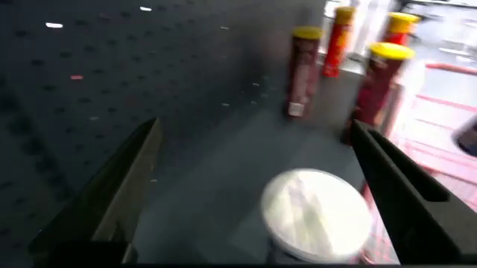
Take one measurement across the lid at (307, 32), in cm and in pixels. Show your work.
Real size ≈ 5.7 cm
Endpoints: (293, 32), (321, 32)
Size in the image = 321 − 293 = 28 px
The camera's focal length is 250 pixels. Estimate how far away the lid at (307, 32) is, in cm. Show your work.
Distance = focal length × real size ÷ size in the image = 250 × 5.7 ÷ 28 = 50.9 cm
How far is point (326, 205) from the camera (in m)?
0.163
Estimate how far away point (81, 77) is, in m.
0.264
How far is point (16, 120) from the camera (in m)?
0.230
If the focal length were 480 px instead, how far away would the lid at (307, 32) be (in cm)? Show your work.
Distance = focal length × real size ÷ size in the image = 480 × 5.7 ÷ 28 = 97.7 cm
